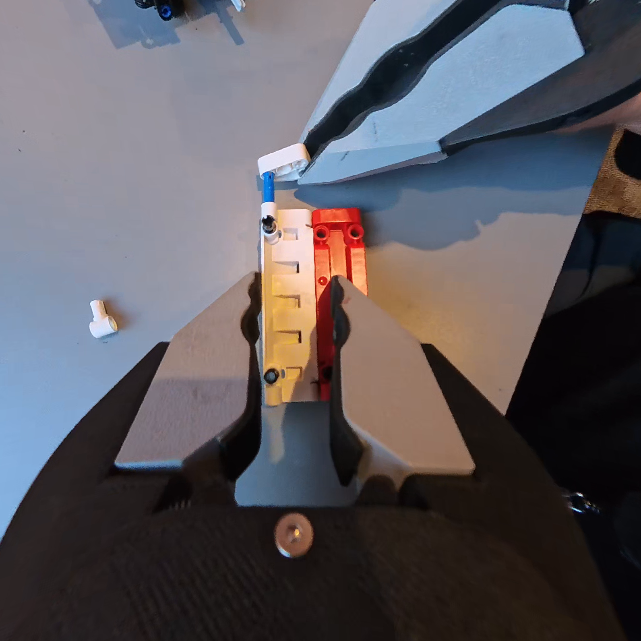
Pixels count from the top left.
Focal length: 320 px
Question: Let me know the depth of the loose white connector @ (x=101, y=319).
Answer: I'd say 0.132 m.

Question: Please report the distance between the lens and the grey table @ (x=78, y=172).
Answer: The grey table @ (x=78, y=172) sits about 0.141 m away.

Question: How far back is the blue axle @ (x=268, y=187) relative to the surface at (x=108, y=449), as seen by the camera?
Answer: Approximately 0.080 m.

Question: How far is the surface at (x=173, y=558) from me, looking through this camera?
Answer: About 0.047 m from the camera.

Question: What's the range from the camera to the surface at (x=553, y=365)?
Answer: Approximately 0.207 m.

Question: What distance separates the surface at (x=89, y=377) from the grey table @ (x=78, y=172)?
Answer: Looks like 0.095 m.

